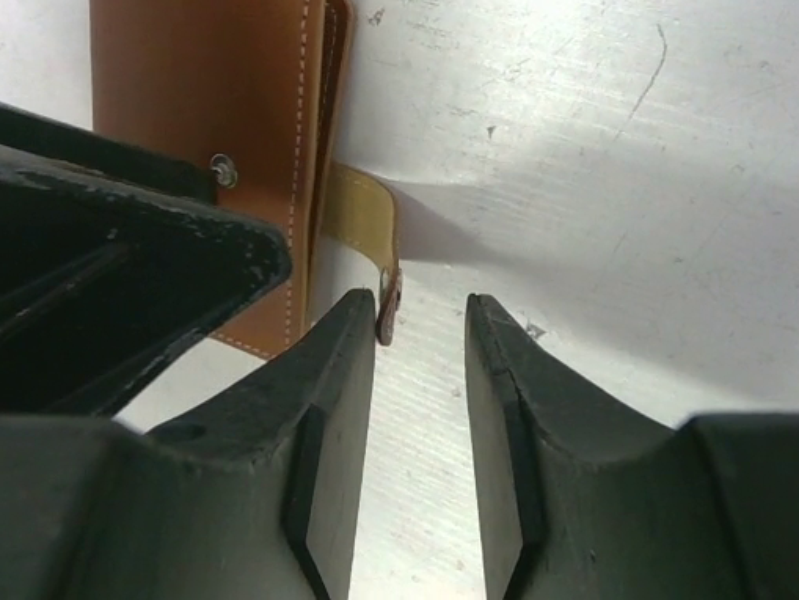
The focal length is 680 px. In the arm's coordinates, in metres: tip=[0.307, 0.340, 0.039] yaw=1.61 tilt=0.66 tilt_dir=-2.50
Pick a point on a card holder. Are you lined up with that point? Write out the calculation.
Card holder: at (222, 33)
Spot straight below the gripper: (464, 258)
Offset right in the image ≈ -0.056 m
Offset up in the image ≈ 0.055 m
Image right, in the arm's axes = (cos(yaw), sin(yaw)) = (cos(1.61), sin(1.61)) = (-0.039, 0.999)
Image up, in the arm's axes = (-sin(yaw), cos(yaw)) = (-0.999, -0.039)
Move = offset right · image right + offset up · image up = -0.056 · (-0.039, 0.999) + 0.055 · (-0.999, -0.039) = (-0.053, -0.058) m
New position = tip + move = (0.307, 0.340) + (-0.053, -0.058) = (0.254, 0.282) m
Distance to move = √((-0.053)² + (-0.058)²) = 0.079 m
Lined up (within 0.02 m)? 0.079 ≥ 0.02, so no
